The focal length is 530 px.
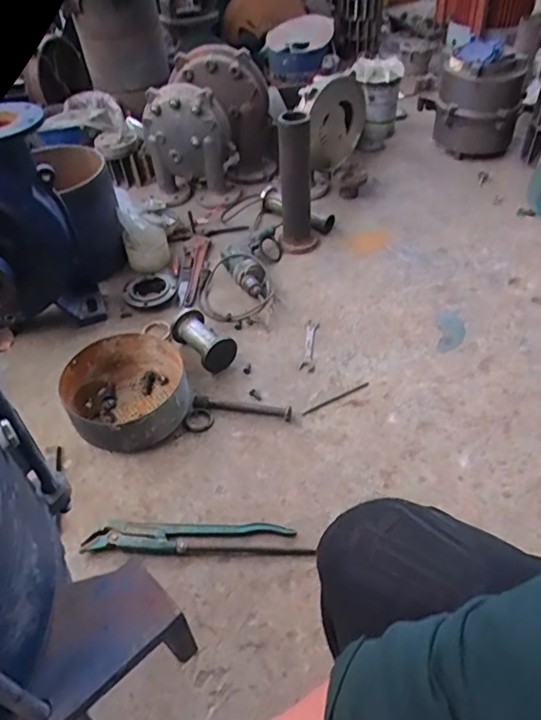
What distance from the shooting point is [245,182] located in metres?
1.877

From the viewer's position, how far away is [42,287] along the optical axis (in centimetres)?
127.2

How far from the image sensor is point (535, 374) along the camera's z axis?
3.934ft

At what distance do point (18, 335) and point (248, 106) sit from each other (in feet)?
3.359

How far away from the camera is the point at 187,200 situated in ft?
5.874

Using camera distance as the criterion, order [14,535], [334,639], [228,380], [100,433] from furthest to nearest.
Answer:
[228,380]
[100,433]
[334,639]
[14,535]

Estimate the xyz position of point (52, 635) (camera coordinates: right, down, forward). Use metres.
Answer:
(-0.202, 0.256, 0.494)

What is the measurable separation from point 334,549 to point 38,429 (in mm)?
864

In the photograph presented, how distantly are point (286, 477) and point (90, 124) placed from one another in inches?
58.75

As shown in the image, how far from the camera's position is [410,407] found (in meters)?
1.133

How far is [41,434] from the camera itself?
115.4cm

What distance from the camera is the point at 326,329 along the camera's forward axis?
4.287 feet

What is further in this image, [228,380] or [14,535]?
[228,380]

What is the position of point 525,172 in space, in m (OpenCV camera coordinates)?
(0.844, -0.622, 1.763)

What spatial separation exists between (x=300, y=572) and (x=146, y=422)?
39.5 cm

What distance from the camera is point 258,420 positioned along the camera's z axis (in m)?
1.130

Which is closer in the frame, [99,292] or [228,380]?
[228,380]

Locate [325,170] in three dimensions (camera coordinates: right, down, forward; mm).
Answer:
(176, -604, 1694)

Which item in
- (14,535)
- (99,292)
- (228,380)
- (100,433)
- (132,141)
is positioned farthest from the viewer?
(132,141)

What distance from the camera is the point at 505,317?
1.322m

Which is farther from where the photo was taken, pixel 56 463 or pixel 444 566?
pixel 56 463

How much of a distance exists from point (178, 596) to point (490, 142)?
5.467ft

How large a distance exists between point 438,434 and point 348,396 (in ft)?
0.676
